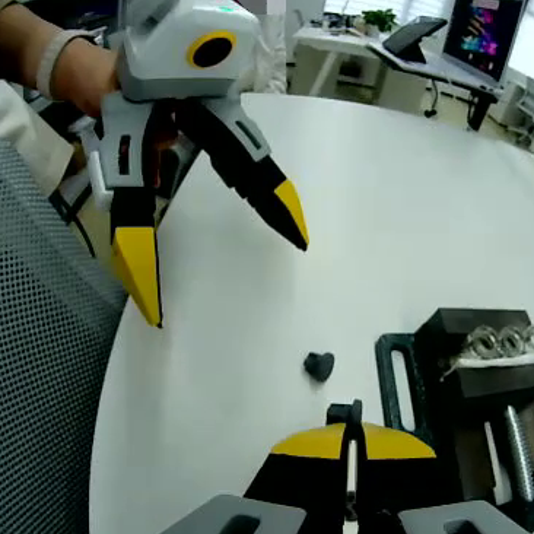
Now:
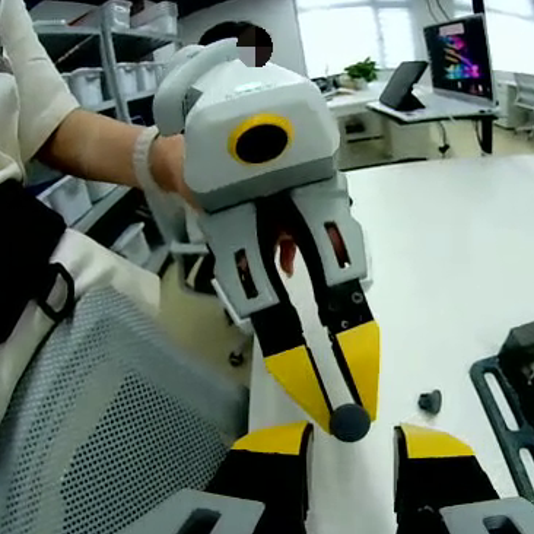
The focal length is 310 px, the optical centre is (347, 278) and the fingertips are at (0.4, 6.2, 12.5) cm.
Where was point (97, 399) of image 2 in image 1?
out of view
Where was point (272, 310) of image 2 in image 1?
[134, 190]
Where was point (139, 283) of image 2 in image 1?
[46, 152]
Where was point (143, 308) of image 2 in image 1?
[39, 178]
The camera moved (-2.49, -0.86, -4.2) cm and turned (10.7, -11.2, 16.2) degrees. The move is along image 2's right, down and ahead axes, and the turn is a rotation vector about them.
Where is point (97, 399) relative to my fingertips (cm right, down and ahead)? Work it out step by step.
Same point in image 1: out of view, so can't triangulate
Depth by eye: about 14.1 cm
Right of the camera: about -16.3 cm
Down from the camera: about 7.9 cm
From the fingertips = (right, down, depth) - fingertips = (-16.3, 7.9, 14.1) - (0.4, 6.2, 12.5) = (-16.7, 1.7, 1.6) cm
Would closing now pinch that exact spot? no
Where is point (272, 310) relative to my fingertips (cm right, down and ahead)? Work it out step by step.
Same point in image 1: (134, 190)
Lens distortion: too large to triangulate
Depth by eye: about 14.0 cm
Right of the camera = (x - centre x) * depth / focal length = (272 - 347) * 14.0 / 310 = -3.4 cm
Down from the camera = (y - centre y) * depth / focal length = (310 - 278) * 14.0 / 310 = 1.4 cm
From the fingertips = (right, down, depth) - fingertips = (-3.4, 1.4, 14.0) - (0.4, 6.2, 12.5) = (-3.8, -4.8, 1.5) cm
Would closing now pinch that exact spot? no
